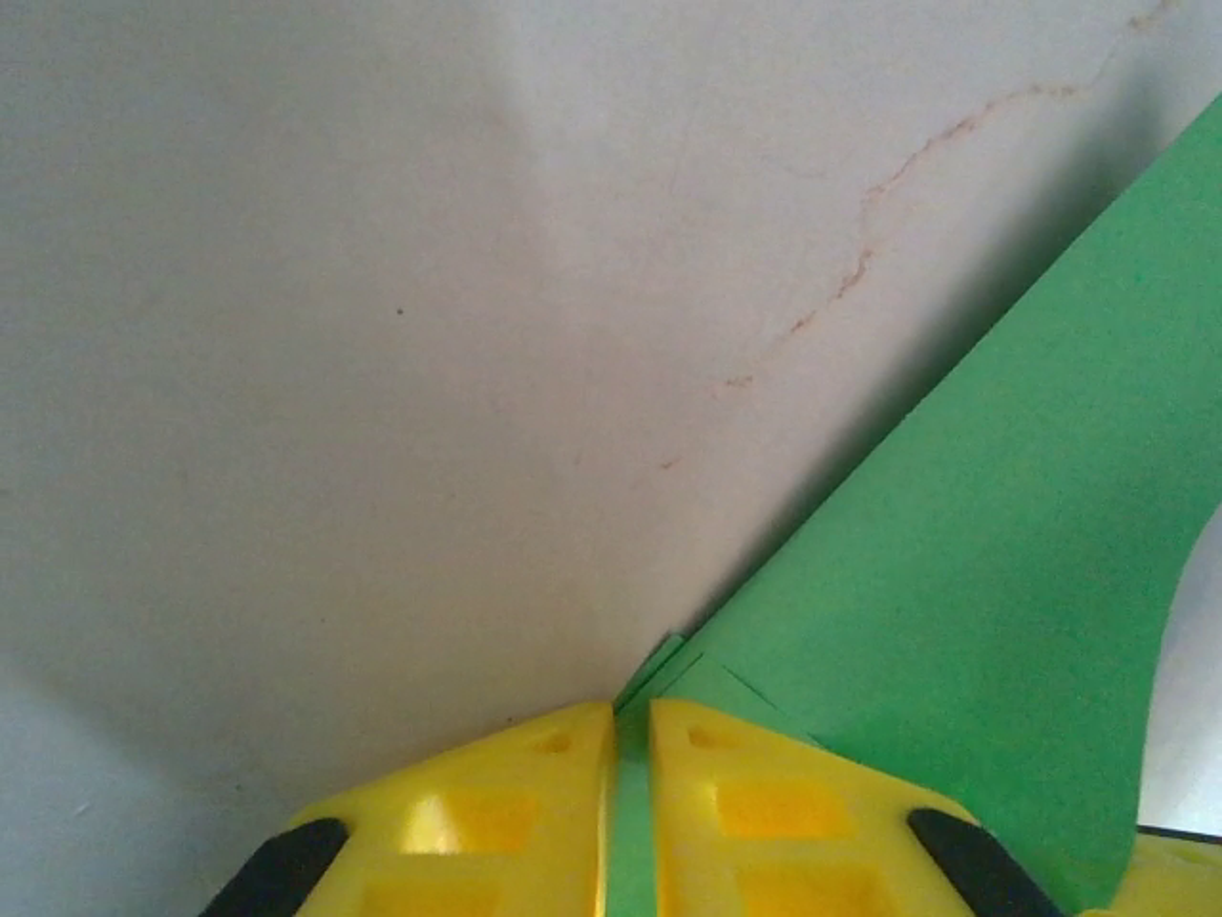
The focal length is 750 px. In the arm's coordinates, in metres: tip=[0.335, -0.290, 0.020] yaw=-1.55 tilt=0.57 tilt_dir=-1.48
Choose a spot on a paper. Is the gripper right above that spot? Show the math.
Paper: pixel (993, 575)
Going straight down, the gripper lands at: (620, 731)
Error right in the picture ~ 0.053 m
Error up in the picture ~ 0.011 m
Picture right, in the arm's axes = (cos(yaw), sin(yaw)) = (cos(-1.55), sin(-1.55)) = (0.021, -1.000)
Picture up, in the arm's axes = (-sin(yaw), cos(yaw)) = (1.000, 0.021)
Move = error right * picture right + error up * picture up = 0.053 * (0.021, -1.000) + 0.011 * (1.000, 0.021) = (0.012, -0.053) m
New position = tip + move = (0.335, -0.290) + (0.012, -0.053) = (0.347, -0.343) m
Length of the move = sqrt(0.012**2 + (-0.053)**2) = 0.054 m
Lined up (within 0.02 m)? 0.054 >= 0.02, so no
